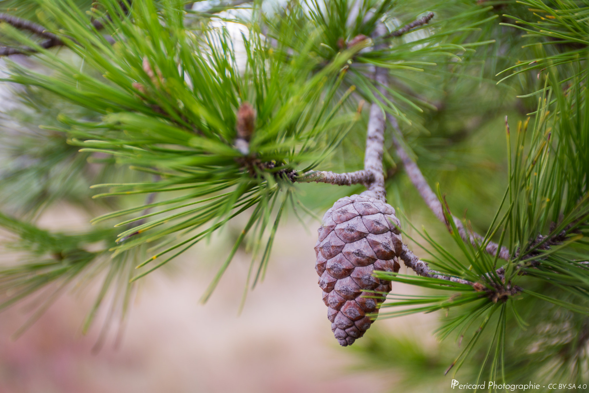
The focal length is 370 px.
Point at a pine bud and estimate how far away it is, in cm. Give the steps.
Location: (246, 121)
Opposite edges: (244, 139), (247, 102)
Span in the image = sqrt((247 - 244)**2 + (139 - 102)**2) = 37 px
Physical span ~ 1.7 cm
Distance from the camera = focal length * physical span / span in the image = 370 * 1.7 / 37 = 17.0 cm
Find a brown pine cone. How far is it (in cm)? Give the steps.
Location: (356, 261)
Opposite edges: (344, 345), (365, 191)
Span in the image = sqrt((365 - 344)**2 + (345 - 191)**2) = 155 px
Physical span ~ 8.9 cm
Distance from the camera = focal length * physical span / span in the image = 370 * 8.9 / 155 = 21.2 cm
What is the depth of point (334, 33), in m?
0.297
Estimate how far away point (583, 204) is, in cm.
18.1
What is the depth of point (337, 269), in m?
0.207
